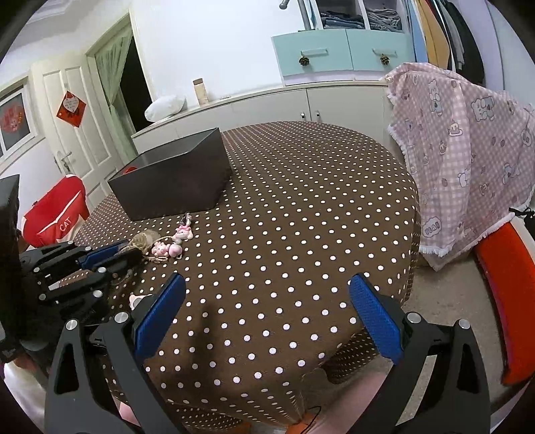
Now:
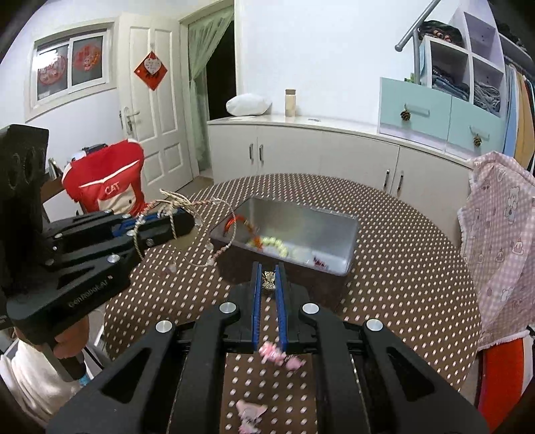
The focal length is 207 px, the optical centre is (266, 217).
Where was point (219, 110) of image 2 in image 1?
[142, 124]
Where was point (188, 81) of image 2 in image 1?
[108, 107]
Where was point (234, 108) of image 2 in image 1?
[153, 115]
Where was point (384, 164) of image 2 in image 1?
[297, 110]
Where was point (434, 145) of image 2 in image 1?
[342, 78]
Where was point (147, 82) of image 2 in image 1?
[71, 121]
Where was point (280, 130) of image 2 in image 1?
[194, 117]
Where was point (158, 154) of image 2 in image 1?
[100, 185]
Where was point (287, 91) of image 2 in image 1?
[194, 82]
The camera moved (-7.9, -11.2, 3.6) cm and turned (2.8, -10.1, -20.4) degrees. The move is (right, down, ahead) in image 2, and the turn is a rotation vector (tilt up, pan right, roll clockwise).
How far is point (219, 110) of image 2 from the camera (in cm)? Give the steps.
Same point in image 1: (142, 124)
Lens distortion: too large to triangulate
Estimated depth ≈ 216.5 cm
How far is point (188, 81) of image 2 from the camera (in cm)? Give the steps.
Same point in image 1: (108, 107)
Lens distortion: too large to triangulate
Estimated depth ≈ 180.9 cm
